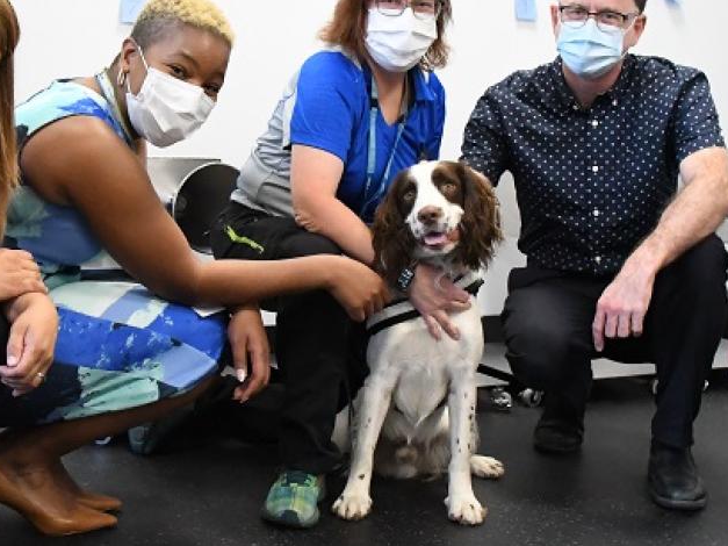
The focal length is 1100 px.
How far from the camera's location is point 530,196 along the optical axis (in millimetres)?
2795

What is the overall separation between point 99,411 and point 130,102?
592mm

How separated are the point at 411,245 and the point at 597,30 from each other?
2.37 feet

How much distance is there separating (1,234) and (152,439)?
37.3 inches

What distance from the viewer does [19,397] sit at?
203 centimetres

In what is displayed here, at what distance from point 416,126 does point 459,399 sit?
651 millimetres

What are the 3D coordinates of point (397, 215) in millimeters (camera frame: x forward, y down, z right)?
(2282, -119, 68)

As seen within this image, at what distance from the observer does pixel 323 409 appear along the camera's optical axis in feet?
7.47

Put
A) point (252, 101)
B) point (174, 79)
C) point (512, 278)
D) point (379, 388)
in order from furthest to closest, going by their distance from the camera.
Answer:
point (252, 101), point (512, 278), point (379, 388), point (174, 79)

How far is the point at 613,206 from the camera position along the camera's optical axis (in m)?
2.70

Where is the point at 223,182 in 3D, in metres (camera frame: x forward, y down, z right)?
(3.31, -0.27, -0.43)

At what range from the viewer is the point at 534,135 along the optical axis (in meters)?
2.73

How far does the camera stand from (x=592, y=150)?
8.84 feet

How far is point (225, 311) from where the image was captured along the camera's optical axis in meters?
2.25

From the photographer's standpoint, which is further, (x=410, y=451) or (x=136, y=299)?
(x=410, y=451)

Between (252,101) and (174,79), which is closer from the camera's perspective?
(174,79)

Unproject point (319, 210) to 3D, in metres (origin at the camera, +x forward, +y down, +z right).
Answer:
(2.35, -0.13, -0.10)

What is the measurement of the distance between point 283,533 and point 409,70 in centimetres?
109

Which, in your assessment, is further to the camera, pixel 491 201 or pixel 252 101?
pixel 252 101

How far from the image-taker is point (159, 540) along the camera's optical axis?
6.96 feet

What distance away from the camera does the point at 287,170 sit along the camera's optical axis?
2486 millimetres

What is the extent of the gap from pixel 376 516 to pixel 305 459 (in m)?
0.20

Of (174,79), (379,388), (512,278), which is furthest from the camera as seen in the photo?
(512,278)
